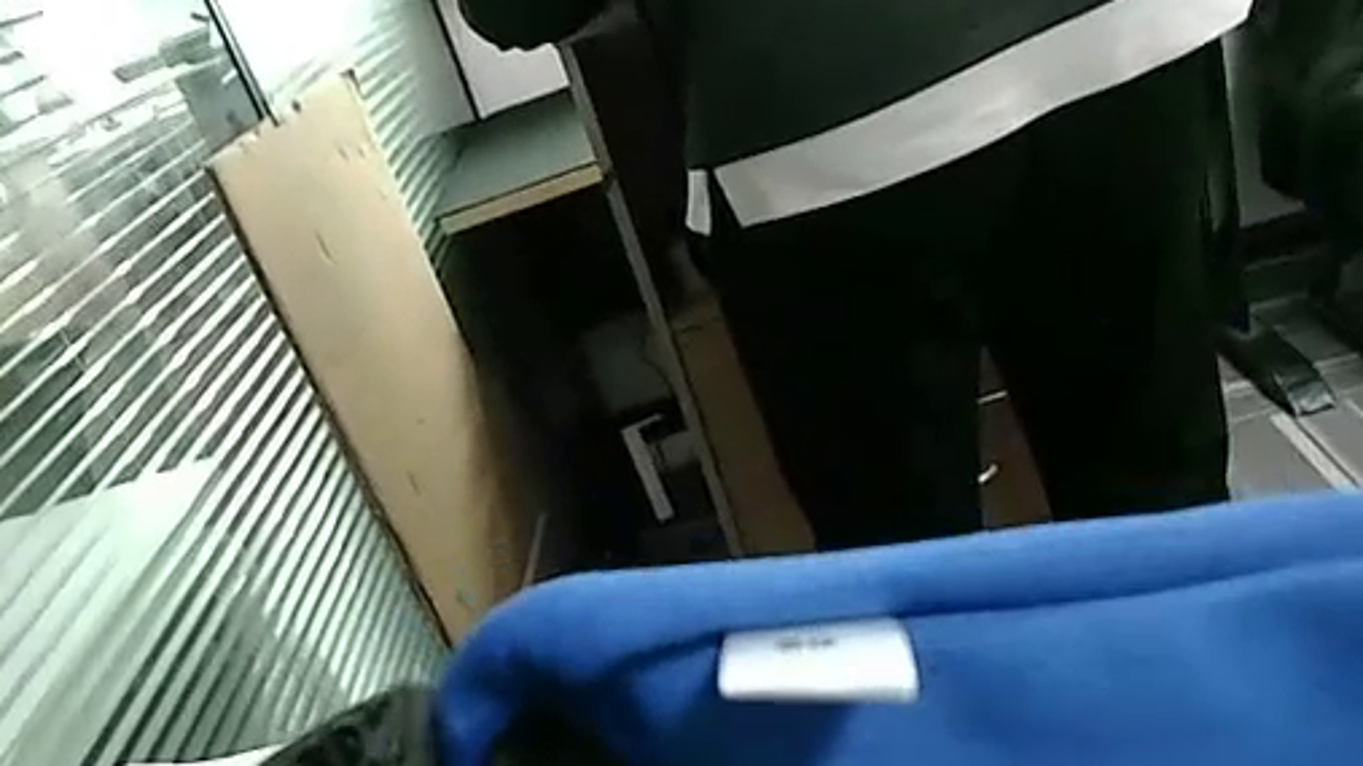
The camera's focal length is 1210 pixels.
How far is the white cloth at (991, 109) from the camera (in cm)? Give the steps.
Real span ~ 5.1 cm
Edges: (973, 67), (1003, 136)
Apparent span = sqrt((1003 - 973)**2 + (136 - 67)**2) = 75 px
Distance from the camera = focal length * real span / apparent span = 1210 * 5.1 / 75 = 82.3 cm
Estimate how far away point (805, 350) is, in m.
1.007
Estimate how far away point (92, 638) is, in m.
0.996
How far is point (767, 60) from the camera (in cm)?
83.0
